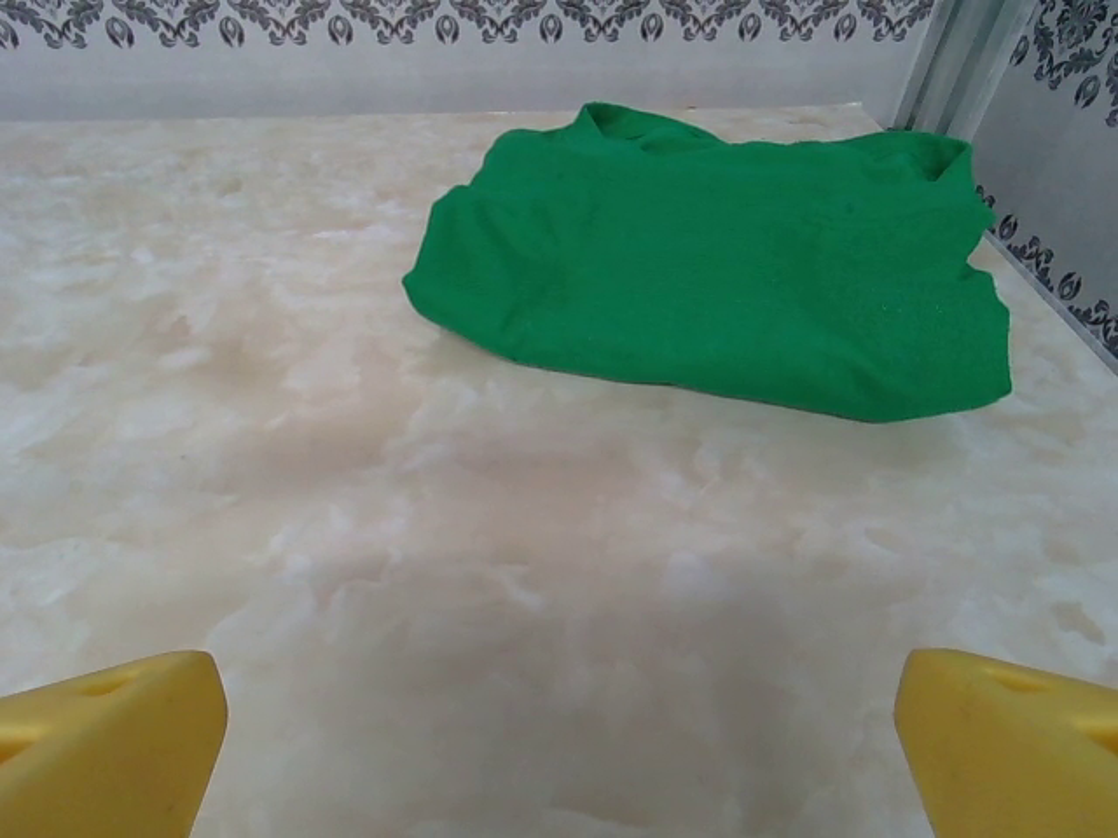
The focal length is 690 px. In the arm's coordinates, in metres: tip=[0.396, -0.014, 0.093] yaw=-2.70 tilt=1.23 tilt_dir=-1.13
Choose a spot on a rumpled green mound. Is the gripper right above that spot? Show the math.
Rumpled green mound: pixel (734, 262)
Spot straight below the gripper: below the image
Gap right in the image ≈ 0.059 m
Gap up in the image ≈ 0.165 m
Image right, in the arm's axes = (cos(yaw), sin(yaw)) = (cos(-2.70), sin(-2.70)) = (-0.904, -0.427)
Image up, in the arm's axes = (-sin(yaw), cos(yaw)) = (0.427, -0.904)
Move = gap right × image right + gap up × image up = 0.059 × (-0.904, -0.427) + 0.165 × (0.427, -0.904) = (0.017, -0.174) m
New position = tip + move = (0.396, -0.014) + (0.017, -0.174) = (0.413, -0.188) m
Distance to move = √(0.017² + (-0.174)²) = 0.175 m
Lined up (within 0.02 m)? 0.175 ≥ 0.02, so no
